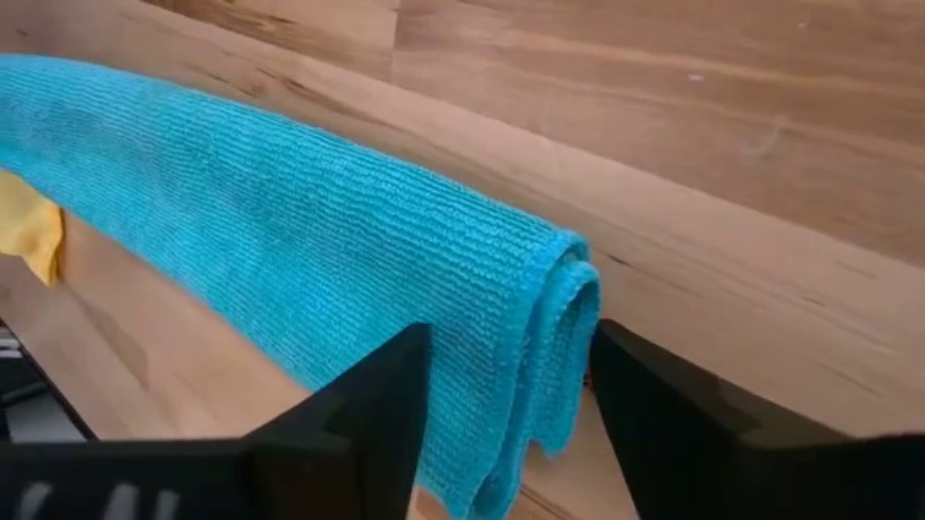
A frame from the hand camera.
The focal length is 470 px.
Does the yellow towel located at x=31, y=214 sit on the left-hand side of the gripper in this picture? Reply YES or NO. -> YES
Along the line the hand is pointing, how far ahead of the fingertips does the yellow towel lie in millimetres? Reply in plain English. -> Along the tool axis, the yellow towel sits beyond the tool tip by 185 mm.
